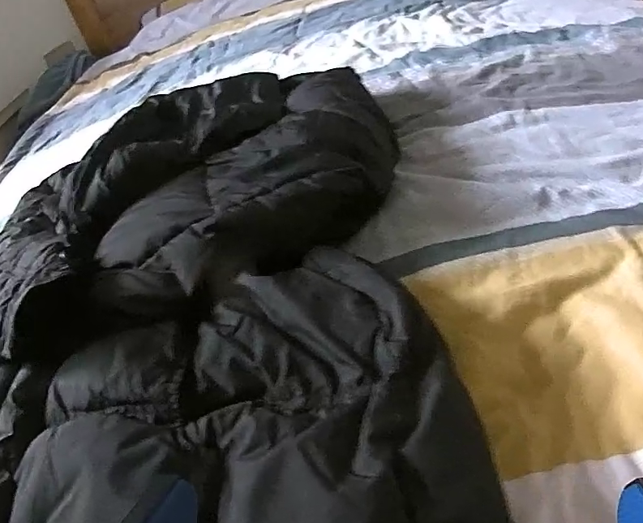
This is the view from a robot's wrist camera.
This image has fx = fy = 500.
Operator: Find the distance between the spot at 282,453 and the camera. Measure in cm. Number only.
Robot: 22.7
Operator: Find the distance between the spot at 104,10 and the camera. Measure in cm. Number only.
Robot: 177.4
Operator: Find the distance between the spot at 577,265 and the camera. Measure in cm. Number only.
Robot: 31.5
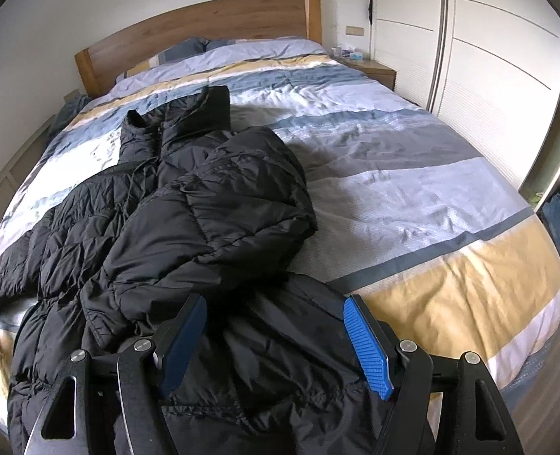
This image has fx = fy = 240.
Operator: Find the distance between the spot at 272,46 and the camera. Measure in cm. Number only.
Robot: 114.0
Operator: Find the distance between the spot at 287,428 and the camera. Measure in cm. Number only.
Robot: 15.2
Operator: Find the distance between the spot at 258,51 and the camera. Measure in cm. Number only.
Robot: 112.4
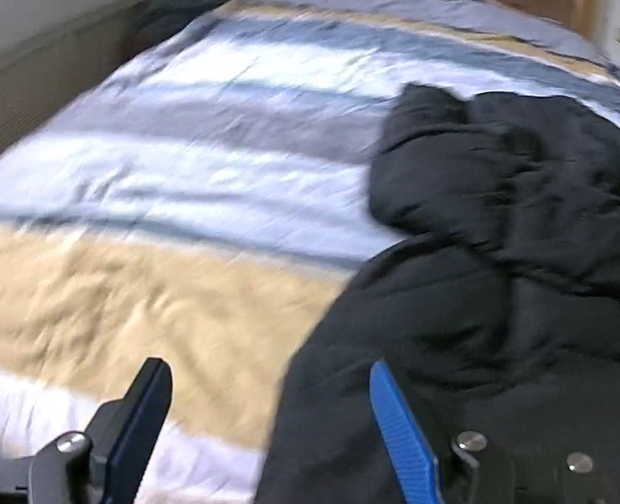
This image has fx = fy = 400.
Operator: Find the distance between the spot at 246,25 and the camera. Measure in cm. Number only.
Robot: 103.7
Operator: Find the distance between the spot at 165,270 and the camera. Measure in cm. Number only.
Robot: 31.5
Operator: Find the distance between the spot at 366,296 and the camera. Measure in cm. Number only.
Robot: 24.7
